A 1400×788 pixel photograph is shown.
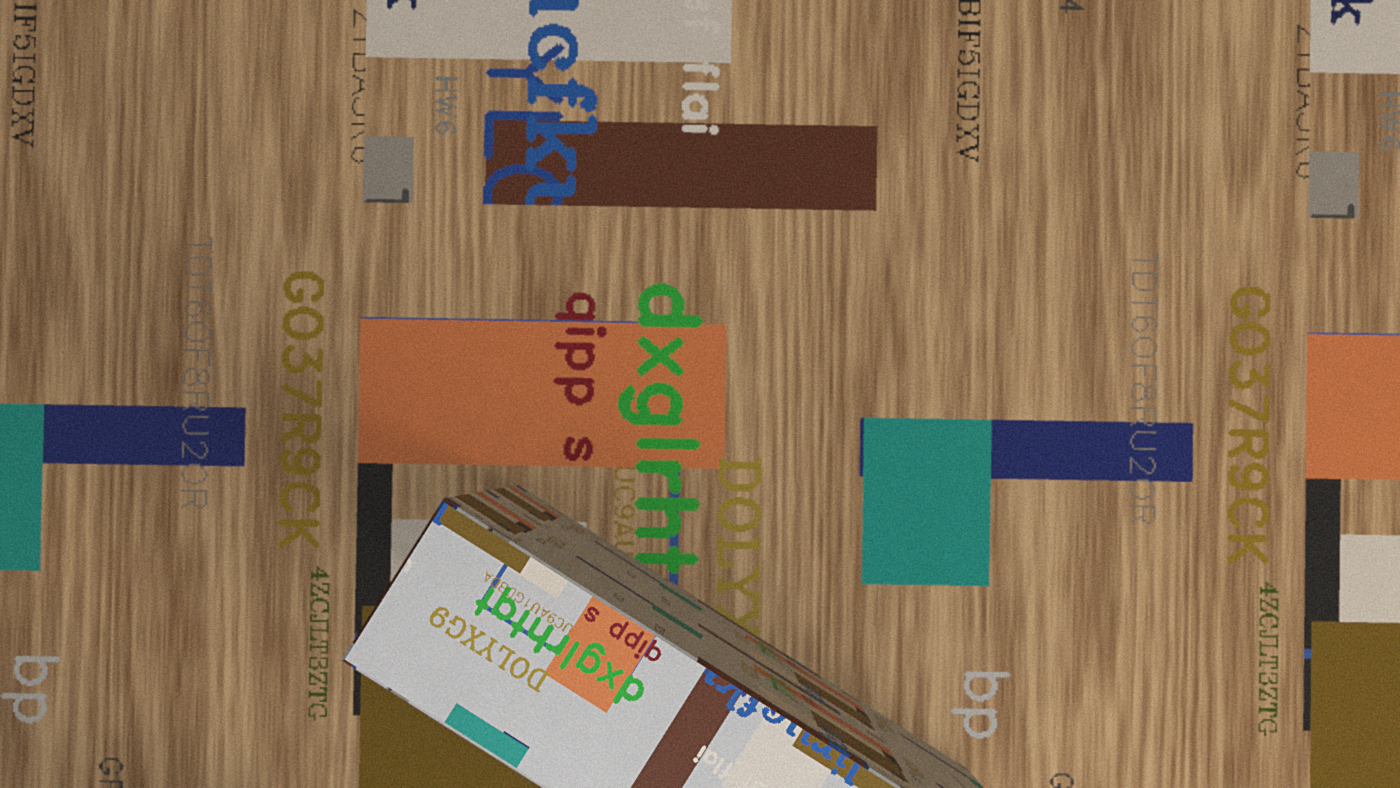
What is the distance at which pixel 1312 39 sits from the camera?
3.043 ft

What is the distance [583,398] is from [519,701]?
0.285 metres

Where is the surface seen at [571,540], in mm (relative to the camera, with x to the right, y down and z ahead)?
(-42, 48, 802)

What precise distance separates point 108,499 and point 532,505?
6.96 inches

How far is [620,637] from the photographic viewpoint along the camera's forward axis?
2.134 ft

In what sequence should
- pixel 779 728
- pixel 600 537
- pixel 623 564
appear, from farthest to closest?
pixel 600 537
pixel 623 564
pixel 779 728

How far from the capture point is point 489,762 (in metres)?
0.921

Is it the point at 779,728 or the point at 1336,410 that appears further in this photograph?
the point at 1336,410

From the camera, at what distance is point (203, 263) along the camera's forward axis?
92.5cm

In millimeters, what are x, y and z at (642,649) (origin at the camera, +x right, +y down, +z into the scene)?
(-15, 67, 650)

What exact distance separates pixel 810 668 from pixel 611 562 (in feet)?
0.440

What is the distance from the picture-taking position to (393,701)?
92.1 centimetres

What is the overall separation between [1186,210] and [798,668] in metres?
0.227

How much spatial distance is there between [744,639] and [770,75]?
0.714ft

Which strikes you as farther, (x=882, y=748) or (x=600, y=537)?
(x=600, y=537)

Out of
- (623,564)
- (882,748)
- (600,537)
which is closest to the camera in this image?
(882,748)

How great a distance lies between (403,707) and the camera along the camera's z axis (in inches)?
36.28

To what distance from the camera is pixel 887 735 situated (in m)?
0.823

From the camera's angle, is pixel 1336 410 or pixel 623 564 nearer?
pixel 623 564

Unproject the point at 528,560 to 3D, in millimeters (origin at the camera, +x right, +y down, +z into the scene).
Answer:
(-45, 44, 651)

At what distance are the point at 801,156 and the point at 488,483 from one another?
0.169 meters

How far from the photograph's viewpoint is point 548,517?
84.5cm

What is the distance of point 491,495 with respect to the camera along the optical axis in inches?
30.57
